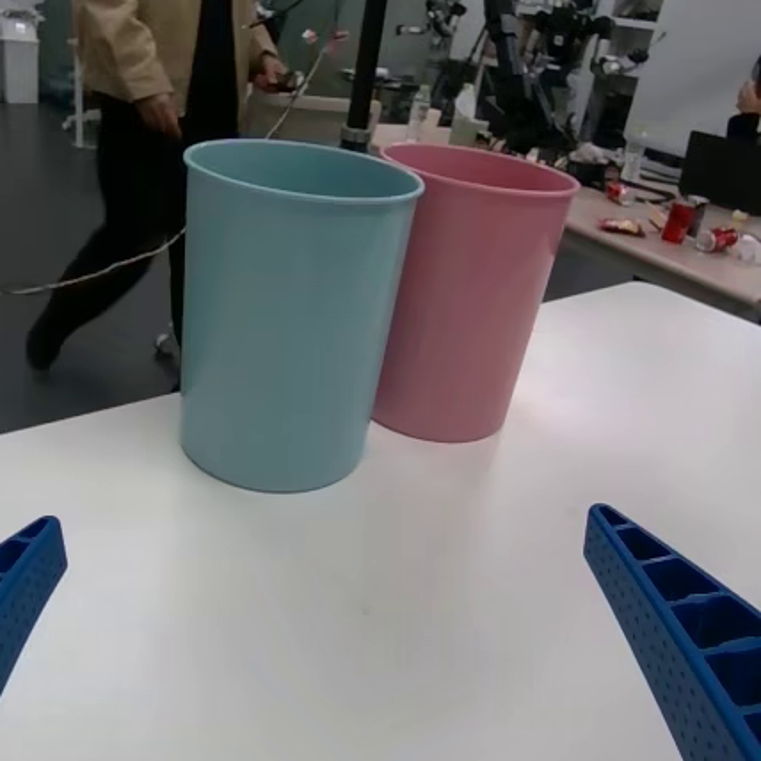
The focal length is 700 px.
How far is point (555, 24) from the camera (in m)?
4.763
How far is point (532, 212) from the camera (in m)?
0.510
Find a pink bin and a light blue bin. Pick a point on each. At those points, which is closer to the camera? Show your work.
Pink bin: at (468, 290), depth ≈ 53.4 cm
Light blue bin: at (292, 310), depth ≈ 44.1 cm
Comparison: 44.1 < 53.4
Closer to the camera: light blue bin
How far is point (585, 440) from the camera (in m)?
0.637
